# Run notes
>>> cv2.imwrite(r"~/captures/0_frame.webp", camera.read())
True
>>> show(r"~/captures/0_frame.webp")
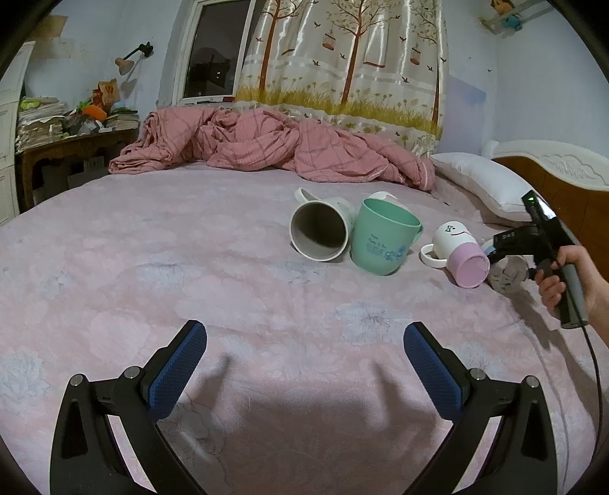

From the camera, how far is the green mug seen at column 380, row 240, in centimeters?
It's roughly 28.6 centimeters from the lens.
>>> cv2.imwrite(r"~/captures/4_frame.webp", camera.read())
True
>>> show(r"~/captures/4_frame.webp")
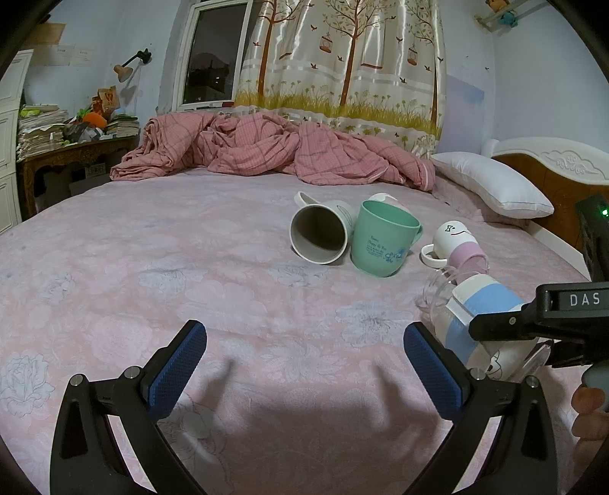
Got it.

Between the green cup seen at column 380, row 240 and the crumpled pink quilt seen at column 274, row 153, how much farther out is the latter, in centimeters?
Depth difference is 59.5 centimeters.
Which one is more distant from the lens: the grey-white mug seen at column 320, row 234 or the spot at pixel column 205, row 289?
The grey-white mug seen at column 320, row 234, I'd say.
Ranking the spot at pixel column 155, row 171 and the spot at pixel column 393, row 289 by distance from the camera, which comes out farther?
The spot at pixel column 155, row 171 is farther.
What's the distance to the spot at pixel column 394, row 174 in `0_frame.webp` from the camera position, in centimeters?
Around 101.3 centimeters.
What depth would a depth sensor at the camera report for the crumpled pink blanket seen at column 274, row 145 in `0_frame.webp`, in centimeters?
I'd say 87.3 centimeters.
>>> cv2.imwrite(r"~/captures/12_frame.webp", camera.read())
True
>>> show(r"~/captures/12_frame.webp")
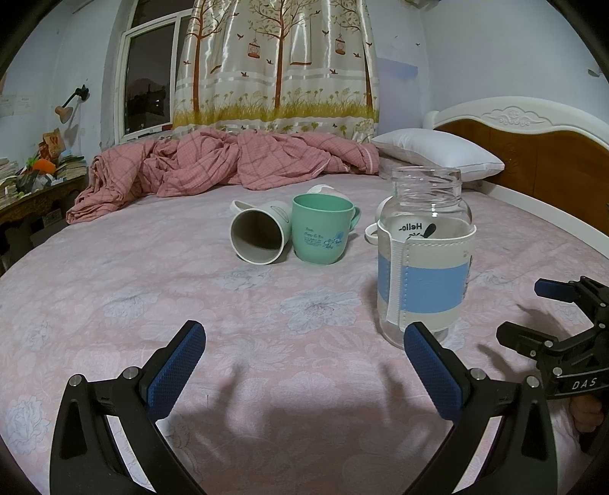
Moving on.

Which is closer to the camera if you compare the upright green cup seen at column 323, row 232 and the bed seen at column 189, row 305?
Should be the bed.
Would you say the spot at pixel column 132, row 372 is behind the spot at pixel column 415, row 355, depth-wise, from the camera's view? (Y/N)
N
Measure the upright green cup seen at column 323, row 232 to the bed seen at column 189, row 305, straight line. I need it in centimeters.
They're about 19.0 centimeters apart.
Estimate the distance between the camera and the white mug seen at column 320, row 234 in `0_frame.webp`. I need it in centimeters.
About 37.1 centimeters.
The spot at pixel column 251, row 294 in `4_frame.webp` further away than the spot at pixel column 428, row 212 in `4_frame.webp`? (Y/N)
N
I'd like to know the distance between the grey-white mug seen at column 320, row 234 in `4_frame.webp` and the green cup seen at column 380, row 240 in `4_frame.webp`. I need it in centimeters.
Around 11.6 centimeters, point to point.
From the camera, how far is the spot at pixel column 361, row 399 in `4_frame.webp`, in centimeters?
Around 13.3 centimeters.
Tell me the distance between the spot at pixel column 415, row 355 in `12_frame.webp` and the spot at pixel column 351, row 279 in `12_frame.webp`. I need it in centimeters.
That's roughly 19.3 centimeters.
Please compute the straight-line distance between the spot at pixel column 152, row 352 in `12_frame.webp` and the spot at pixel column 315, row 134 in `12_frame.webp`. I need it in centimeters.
Best guess: 116.4 centimeters.
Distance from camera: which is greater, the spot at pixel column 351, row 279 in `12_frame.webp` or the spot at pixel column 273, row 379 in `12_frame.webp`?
It's the spot at pixel column 351, row 279 in `12_frame.webp`.
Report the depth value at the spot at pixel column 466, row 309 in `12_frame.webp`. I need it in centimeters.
I'd estimate 20.5 centimeters.
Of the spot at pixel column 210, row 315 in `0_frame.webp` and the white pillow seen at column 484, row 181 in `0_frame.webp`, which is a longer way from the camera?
I think the white pillow seen at column 484, row 181 in `0_frame.webp`.
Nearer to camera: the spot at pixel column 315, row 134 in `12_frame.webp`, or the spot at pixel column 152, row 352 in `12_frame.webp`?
That would be the spot at pixel column 152, row 352 in `12_frame.webp`.
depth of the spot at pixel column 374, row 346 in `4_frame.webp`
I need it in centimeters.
Maybe 18.4 centimeters.
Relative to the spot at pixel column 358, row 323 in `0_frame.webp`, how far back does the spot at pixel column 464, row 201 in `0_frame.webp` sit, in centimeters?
By about 61.9 centimeters.
